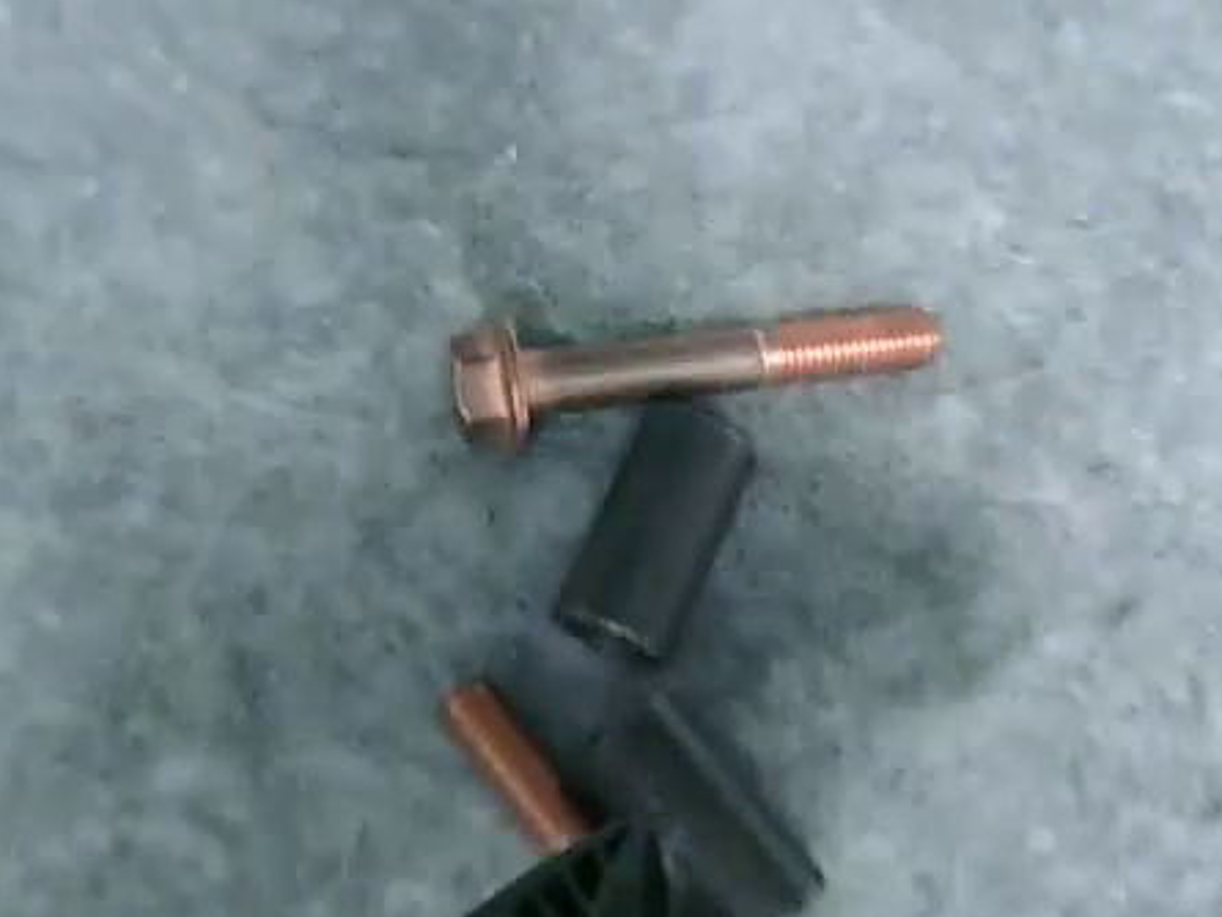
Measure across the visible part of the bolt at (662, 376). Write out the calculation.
True size ≈ 7.3 cm
Edge pixels: (451, 388), (931, 362)
Size in the image = √((931 − 451)² + (388 − 362)²) = 481 px
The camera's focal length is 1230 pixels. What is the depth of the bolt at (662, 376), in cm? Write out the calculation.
Depth = focal length × true size ÷ size in the image = 1230 × 7.3 ÷ 481 = 18.7 cm
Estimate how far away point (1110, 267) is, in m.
0.206
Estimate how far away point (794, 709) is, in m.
0.180
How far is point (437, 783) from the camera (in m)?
0.170
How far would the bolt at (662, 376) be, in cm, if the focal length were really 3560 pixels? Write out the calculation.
Depth = focal length × true size ÷ size in the image = 3560 × 7.3 ÷ 481 = 54.0 cm
